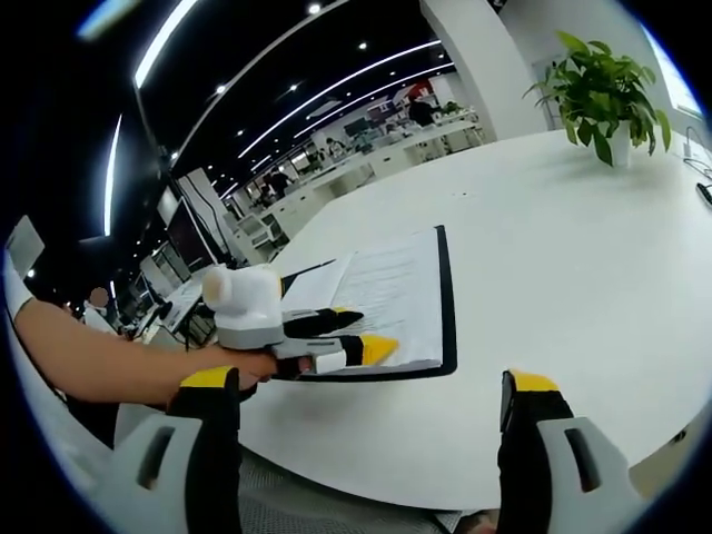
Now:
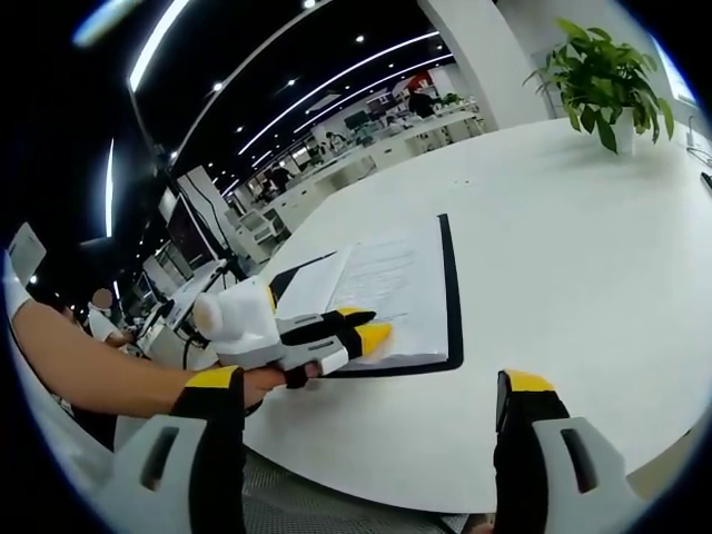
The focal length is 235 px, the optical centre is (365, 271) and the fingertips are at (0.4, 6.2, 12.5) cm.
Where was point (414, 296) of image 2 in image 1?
[411, 305]
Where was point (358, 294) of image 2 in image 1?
[357, 301]
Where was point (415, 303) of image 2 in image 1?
[412, 311]
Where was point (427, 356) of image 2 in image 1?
[423, 362]
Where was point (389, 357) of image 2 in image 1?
[386, 363]
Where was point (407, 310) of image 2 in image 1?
[404, 318]
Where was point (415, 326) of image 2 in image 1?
[411, 333]
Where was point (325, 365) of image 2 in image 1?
[319, 363]
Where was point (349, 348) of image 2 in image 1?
[349, 353]
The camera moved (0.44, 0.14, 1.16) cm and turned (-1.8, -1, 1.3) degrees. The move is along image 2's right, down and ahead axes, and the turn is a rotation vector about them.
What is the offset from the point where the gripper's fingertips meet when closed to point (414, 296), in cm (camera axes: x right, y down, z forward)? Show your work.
Same point in image 1: (411, 305)
Lens distortion: small
Corrected for the turn = (411, 305) rotated by (1.8, 1, -1.3) degrees = (416, 297)
Parallax in x = 416 - 414 = 2 px, too small to triangulate
Depth ≈ 28.9 cm
Right of the camera ≈ 6.2 cm
Down from the camera ≈ 3.2 cm
Offset = (right, down, depth) - fingertips = (6.2, 3.2, 28.9) - (0.4, 6.2, 12.5) = (5.8, -3.0, 16.4) cm
Would closing now pinch that exact spot? no
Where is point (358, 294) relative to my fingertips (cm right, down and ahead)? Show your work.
Same point in image 1: (357, 301)
Lens distortion: small
Corrected for the turn = (357, 301) rotated by (1.8, 1, -1.3) degrees = (362, 294)
Parallax in x = 362 - 358 = 4 px, too small to triangulate
Depth ≈ 35.5 cm
Right of the camera = (x - centre x) × depth / focal length = (358 - 365) × 35.5 / 235 = -1.1 cm
Down from the camera = (y - centre y) × depth / focal length = (294 - 271) × 35.5 / 235 = 3.5 cm
Offset = (right, down, depth) - fingertips = (-1.1, 3.5, 35.5) - (0.4, 6.2, 12.5) = (-1.5, -2.7, 23.0) cm
Would closing now pinch that exact spot? no
